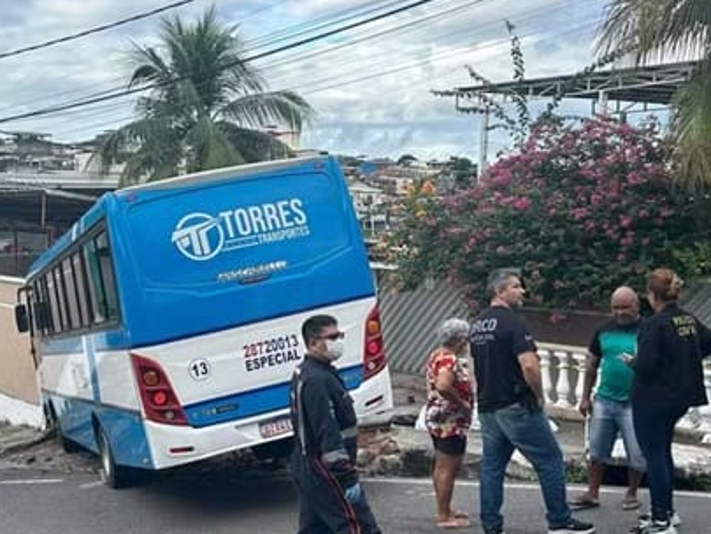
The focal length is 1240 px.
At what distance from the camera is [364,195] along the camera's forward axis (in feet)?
178

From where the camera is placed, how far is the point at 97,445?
11618 millimetres

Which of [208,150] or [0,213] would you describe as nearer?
[208,150]

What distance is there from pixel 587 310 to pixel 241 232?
23.4 feet

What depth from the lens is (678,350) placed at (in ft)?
24.2

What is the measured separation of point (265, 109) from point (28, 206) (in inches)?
359

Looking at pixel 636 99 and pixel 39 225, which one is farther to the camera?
pixel 39 225

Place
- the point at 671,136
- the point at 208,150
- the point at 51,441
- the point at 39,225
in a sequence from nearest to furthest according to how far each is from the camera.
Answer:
1. the point at 671,136
2. the point at 51,441
3. the point at 208,150
4. the point at 39,225

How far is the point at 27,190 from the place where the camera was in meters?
28.2

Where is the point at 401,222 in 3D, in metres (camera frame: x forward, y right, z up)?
(17.50, 0.63, 0.63)

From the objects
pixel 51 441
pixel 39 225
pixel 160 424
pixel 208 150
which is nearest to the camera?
pixel 160 424

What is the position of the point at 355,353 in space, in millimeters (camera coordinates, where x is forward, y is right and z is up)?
(9839, -3, -689)

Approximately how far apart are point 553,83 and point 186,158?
7362mm

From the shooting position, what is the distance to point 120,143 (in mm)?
25045

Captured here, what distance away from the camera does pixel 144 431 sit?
9.32 m

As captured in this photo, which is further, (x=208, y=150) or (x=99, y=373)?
(x=208, y=150)

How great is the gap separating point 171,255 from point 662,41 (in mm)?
6427

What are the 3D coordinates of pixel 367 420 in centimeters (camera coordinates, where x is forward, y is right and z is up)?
(987, 9, -122)

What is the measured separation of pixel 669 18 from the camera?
13.1 metres

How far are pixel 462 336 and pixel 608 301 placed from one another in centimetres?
756

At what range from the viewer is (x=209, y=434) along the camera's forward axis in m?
9.25

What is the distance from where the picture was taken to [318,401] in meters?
6.02

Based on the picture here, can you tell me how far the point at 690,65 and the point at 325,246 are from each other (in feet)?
20.8
